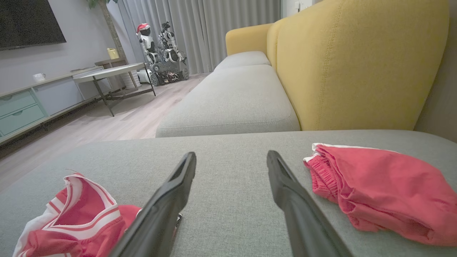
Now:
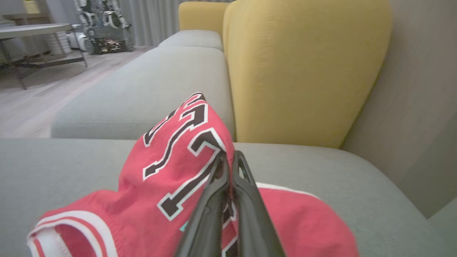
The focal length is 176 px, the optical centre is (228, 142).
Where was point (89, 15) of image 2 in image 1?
[153, 54]
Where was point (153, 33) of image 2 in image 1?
[203, 62]
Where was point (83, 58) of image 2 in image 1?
[152, 89]
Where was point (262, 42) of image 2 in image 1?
[329, 45]
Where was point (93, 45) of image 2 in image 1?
[157, 78]
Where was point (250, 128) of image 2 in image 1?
[319, 120]
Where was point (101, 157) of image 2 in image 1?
[212, 142]
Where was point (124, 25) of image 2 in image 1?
[181, 59]
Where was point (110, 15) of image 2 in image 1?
[169, 52]
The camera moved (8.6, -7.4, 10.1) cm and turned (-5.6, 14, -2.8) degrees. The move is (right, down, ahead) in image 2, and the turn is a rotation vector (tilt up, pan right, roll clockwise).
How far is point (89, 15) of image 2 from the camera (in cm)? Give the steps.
Same point in image 1: (153, 54)
Lens distortion: too large to triangulate
Estimated depth ~ 260.4 cm
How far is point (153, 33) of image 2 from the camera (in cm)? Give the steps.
Same point in image 1: (203, 62)
Lens distortion: small
With the camera's turn undone = (203, 62) rotated by (5.6, -14, 2.8) degrees = (159, 31)
Shift in x = 159 - 153 = 6 px, too small to triangulate
Estimated depth ~ 311.6 cm
